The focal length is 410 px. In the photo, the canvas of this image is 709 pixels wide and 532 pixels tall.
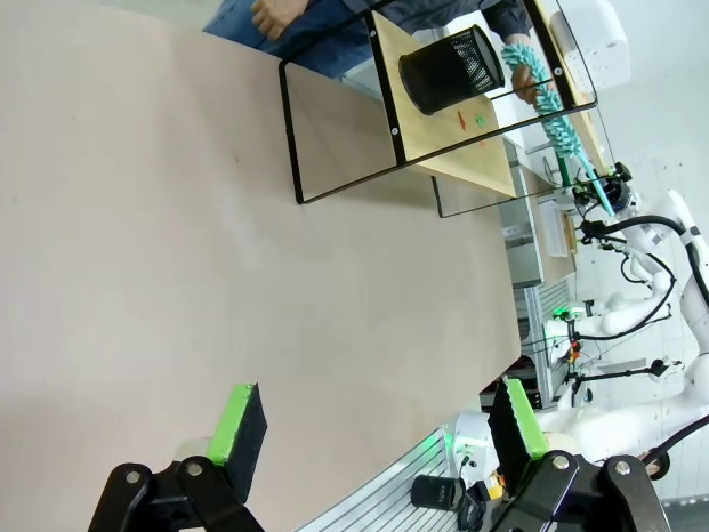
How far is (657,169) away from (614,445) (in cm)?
319.4

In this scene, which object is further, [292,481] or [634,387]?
[634,387]

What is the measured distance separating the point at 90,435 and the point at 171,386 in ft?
0.297

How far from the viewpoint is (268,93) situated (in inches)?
19.66

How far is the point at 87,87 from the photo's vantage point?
1.005 feet

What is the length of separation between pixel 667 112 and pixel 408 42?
3.583m

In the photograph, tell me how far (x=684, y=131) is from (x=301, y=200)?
3740mm

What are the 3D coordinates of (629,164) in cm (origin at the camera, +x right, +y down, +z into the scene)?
(240.4, -89.1, 298.1)

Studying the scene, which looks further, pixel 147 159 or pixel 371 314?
pixel 371 314

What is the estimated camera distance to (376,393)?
0.564 m

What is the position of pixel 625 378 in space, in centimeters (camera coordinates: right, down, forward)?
(251.1, 103.3, 315.9)

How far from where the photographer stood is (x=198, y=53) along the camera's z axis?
0.416 meters

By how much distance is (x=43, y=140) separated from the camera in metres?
0.271

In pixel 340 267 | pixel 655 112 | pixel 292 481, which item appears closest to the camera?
pixel 292 481

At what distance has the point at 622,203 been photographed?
32.12 inches

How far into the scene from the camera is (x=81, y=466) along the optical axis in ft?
0.834

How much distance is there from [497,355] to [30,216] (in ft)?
3.122

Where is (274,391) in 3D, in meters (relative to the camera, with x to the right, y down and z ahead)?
(-0.087, 0.136, 0.429)

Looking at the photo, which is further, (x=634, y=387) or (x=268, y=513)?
(x=634, y=387)

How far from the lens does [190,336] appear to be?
364mm

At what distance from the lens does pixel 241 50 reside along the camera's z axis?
1.540 feet

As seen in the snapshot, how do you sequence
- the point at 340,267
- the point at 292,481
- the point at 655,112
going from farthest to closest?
the point at 655,112 → the point at 340,267 → the point at 292,481

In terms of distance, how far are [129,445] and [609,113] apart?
13.015ft
